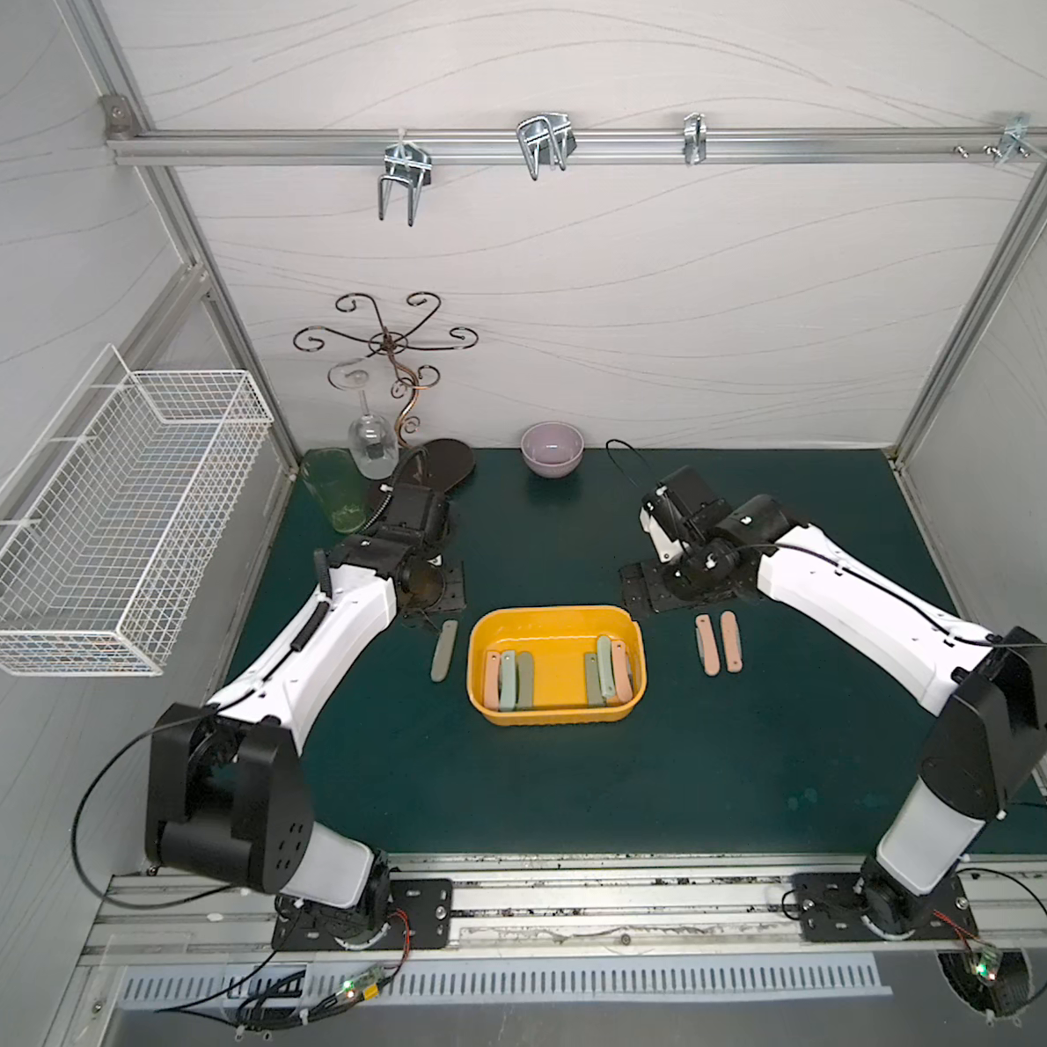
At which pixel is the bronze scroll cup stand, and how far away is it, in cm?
(430, 466), 119.4 cm
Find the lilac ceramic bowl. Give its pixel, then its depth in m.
(549, 450), 1.207 m
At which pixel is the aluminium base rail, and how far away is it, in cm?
(722, 903), 76.8 cm
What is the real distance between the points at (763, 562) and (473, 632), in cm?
48.7
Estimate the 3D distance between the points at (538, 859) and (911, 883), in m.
0.425
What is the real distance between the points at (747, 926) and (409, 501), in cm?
62.1
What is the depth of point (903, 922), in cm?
66.7
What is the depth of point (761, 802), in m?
0.836
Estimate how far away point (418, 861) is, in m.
0.816
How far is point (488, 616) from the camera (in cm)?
94.0
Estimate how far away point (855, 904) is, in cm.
75.2
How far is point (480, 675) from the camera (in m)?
0.943
